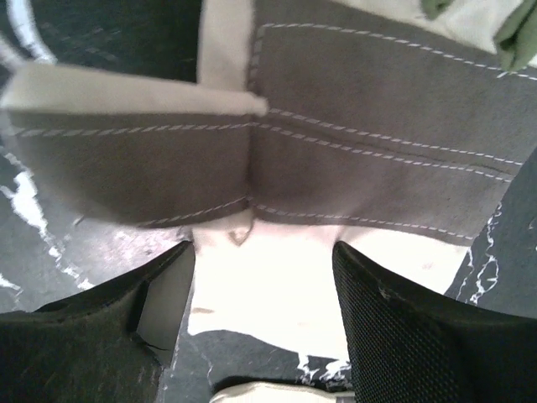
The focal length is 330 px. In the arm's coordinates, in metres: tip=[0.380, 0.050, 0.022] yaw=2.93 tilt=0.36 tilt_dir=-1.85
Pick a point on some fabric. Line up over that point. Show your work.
Fabric: pixel (515, 39)
Where the gripper would land: (263, 246)
Gap right in the image ≈ 0.084 m
Gap up in the image ≈ 0.087 m
Image right, in the arm's axes = (cos(yaw), sin(yaw)) = (cos(2.93), sin(2.93)) = (-0.978, 0.210)
Image up, in the arm's axes = (-sin(yaw), cos(yaw)) = (-0.210, -0.978)
Move = gap right × image right + gap up × image up = 0.084 × (-0.978, 0.210) + 0.087 × (-0.210, -0.978) = (-0.100, -0.067) m
New position = tip + move = (0.380, 0.050) + (-0.100, -0.067) = (0.280, -0.017) m
Length of the move = √((-0.100)² + (-0.067)²) = 0.120 m
Lined up to begin with (within 0.02 m)? 0.120 ≥ 0.02, so no
